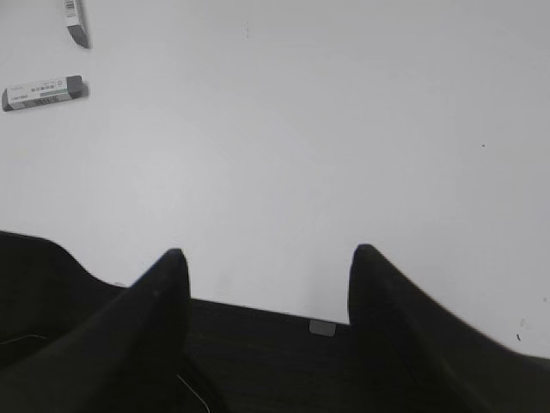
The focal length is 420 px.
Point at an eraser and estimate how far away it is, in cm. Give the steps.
Position in the image: (43, 92)
Opposite edges: (40, 81), (45, 104)
Span in pixels = sqrt((45 - 40)^2 + (104 - 81)^2) = 24 px
Physical span: about 1.8 cm
Depth = focal length * physical span / span in pixels = 420 * 1.8 / 24 = 31.5 cm
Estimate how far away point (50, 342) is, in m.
0.81
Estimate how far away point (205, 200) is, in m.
0.32
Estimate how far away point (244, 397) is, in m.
0.89
